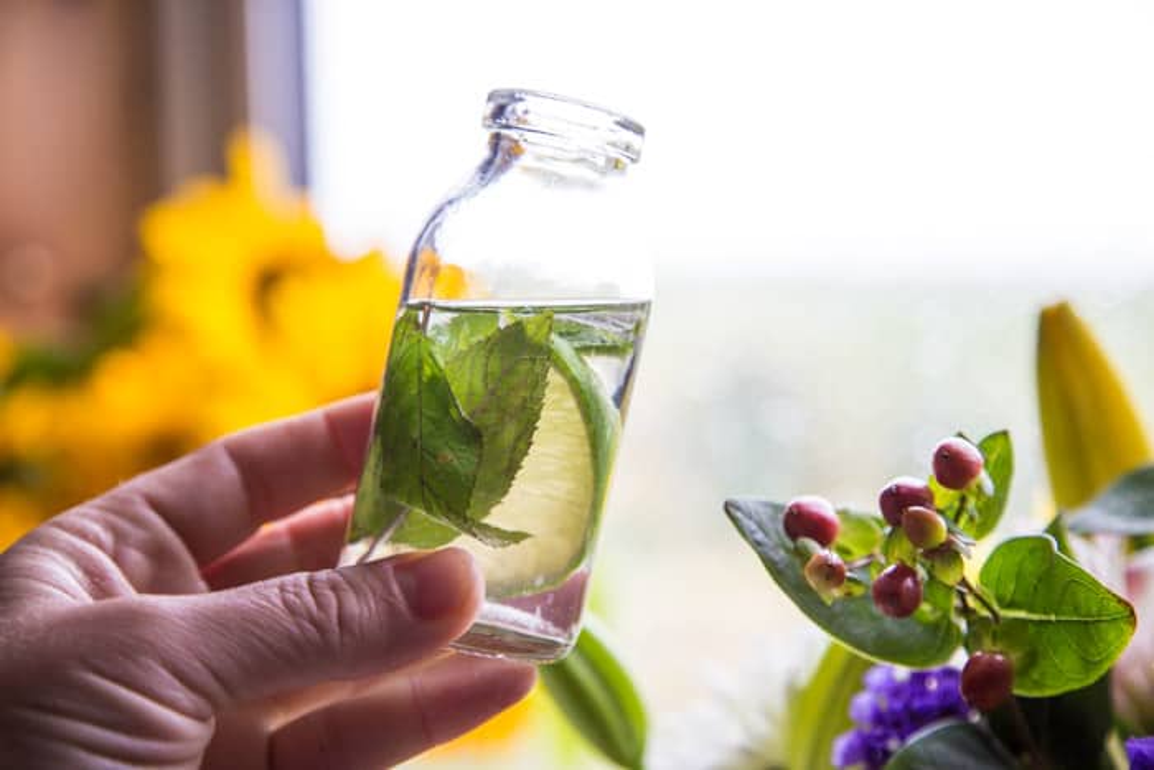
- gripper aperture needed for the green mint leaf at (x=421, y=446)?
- Around 0.022 m
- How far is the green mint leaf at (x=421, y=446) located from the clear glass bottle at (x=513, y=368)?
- Around 0.024 m
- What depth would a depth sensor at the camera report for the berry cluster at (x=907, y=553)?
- Around 0.382 m
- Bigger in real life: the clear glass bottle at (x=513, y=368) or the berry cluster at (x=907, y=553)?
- The clear glass bottle
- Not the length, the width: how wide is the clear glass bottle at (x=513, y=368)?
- Around 0.049 m
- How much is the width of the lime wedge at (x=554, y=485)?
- Around 0.018 m
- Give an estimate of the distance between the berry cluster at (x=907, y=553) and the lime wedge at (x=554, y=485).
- Around 0.074 m
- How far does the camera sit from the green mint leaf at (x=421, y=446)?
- Around 0.409 m
